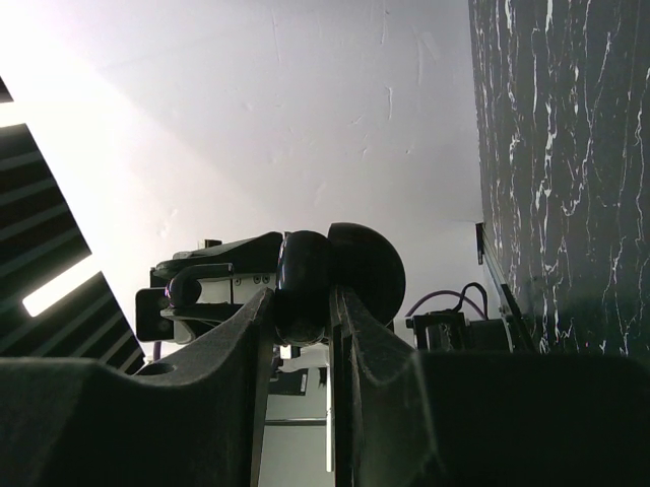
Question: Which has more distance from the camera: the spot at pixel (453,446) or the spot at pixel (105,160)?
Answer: The spot at pixel (105,160).

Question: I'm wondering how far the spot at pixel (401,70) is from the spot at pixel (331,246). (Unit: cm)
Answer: 63.9 centimeters.

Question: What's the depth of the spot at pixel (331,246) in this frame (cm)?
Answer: 14.8 centimeters.

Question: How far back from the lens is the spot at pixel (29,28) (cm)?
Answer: 77.1 centimeters.

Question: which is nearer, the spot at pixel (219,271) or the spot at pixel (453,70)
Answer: The spot at pixel (219,271).

